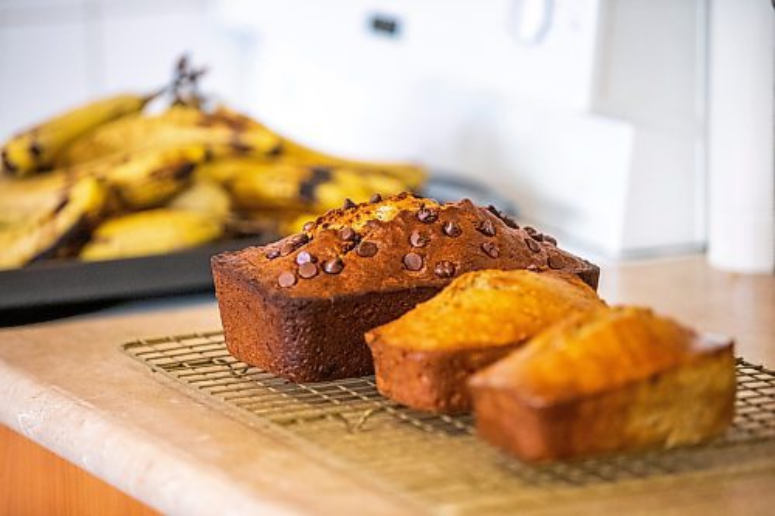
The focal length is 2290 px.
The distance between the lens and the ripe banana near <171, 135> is 1.71m.
